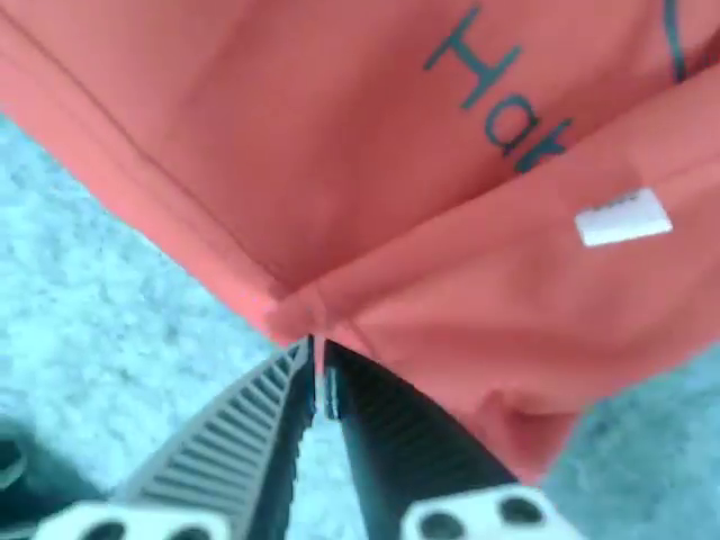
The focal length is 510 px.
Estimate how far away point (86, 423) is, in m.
0.169
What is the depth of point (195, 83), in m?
0.126
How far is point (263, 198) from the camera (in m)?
0.141
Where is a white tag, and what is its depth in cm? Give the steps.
Position in the image: (622, 217)
Endpoints: (618, 199), (627, 240)
Apparent size = sqrt((627 - 618)**2 + (240 - 199)**2) = 42 px
Physical size ~ 1.1 cm
Distance from the camera = focal length * physical size / apparent size = 510 * 1.1 / 42 = 13.4 cm
